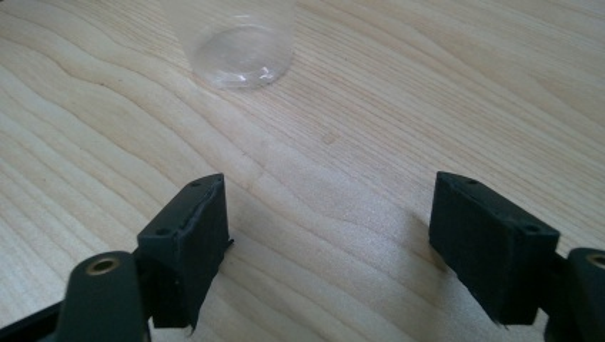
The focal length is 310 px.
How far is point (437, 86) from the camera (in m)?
0.14
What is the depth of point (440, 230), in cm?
8.7
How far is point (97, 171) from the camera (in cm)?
11.9
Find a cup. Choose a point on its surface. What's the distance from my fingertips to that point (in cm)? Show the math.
Where the fingertips would meet: pixel (326, 194), depth ≈ 11.2 cm
Cup: pixel (234, 32), depth ≈ 12.1 cm
Forward = object depth − fingertip depth = 12.1 − 11.2 = 0.9 cm
Right of the fingertips ≈ -3.5 cm
Down from the fingertips ≈ -6.3 cm
Straight-line distance = √(forward² + right² + down²) = √(0.9² + (-3.5)² + (-6.3)²) = 7.3 cm
